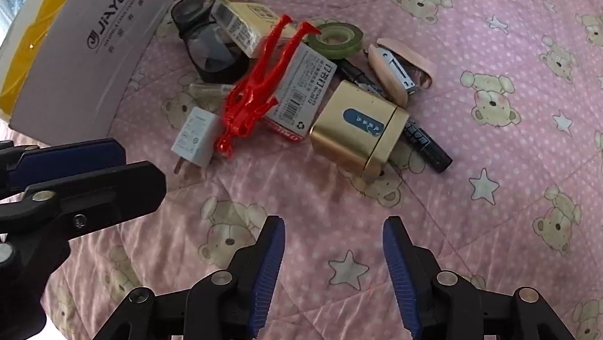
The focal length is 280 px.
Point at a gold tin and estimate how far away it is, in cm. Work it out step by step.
Pixel: (356, 132)
Edge pixels: (322, 111), (392, 149)
Span in pixels = sqrt((392 - 322)^2 + (149 - 111)^2) = 80 px
Actual span: about 5.0 cm
Distance from the camera = focal length * actual span / span in pixels = 280 * 5.0 / 80 = 17.5 cm
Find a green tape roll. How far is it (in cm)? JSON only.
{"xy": [340, 40], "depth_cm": 24.4}
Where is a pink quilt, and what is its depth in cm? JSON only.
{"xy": [559, 194], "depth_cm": 19.9}
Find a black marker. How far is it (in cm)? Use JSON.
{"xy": [436, 157], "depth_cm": 20.7}
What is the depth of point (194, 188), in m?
0.213
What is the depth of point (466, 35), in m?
0.252
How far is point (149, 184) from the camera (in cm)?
8.4
